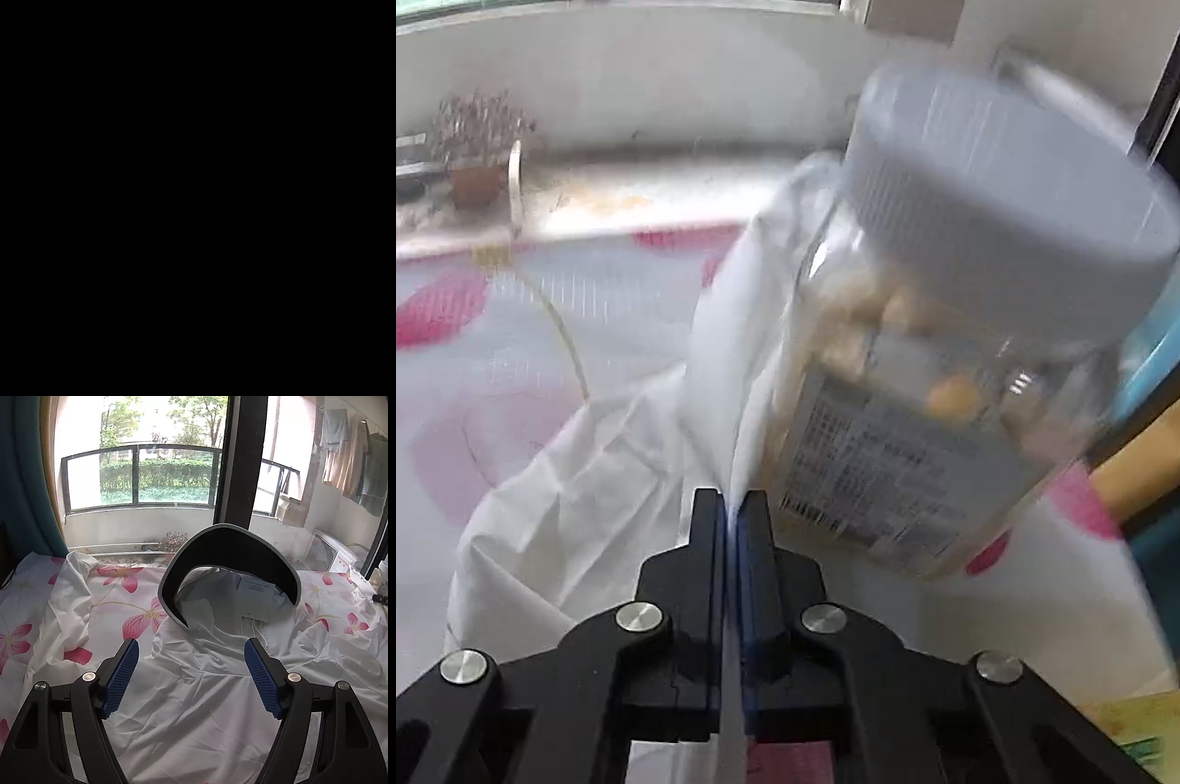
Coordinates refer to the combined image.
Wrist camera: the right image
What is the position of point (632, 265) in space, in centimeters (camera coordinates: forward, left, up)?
(21.7, 6.2, 5.1)

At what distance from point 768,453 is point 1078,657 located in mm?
119

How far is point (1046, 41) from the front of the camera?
1497mm

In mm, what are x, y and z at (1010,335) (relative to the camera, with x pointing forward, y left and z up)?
(89, -37, 9)

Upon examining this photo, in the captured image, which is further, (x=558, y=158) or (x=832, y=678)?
(x=558, y=158)

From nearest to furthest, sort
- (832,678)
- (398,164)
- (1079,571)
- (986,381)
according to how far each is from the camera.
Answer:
(832,678)
(986,381)
(1079,571)
(398,164)

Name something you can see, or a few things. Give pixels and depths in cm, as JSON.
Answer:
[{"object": "jar", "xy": [952, 365], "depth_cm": 9.9}]

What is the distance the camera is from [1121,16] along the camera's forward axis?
1256mm

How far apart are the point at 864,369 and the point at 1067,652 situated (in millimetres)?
120

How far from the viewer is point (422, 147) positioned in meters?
1.243

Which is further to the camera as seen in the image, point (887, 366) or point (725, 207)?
point (725, 207)

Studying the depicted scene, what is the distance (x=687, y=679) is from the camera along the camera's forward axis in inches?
2.91

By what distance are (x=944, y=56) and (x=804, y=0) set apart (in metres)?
0.478

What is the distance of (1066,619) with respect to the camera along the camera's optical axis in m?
0.151

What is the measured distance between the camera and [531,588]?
0.129 meters

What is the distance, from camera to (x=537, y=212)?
134.4 centimetres

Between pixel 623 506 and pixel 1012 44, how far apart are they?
76.99 inches

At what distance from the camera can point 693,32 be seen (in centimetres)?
133.6
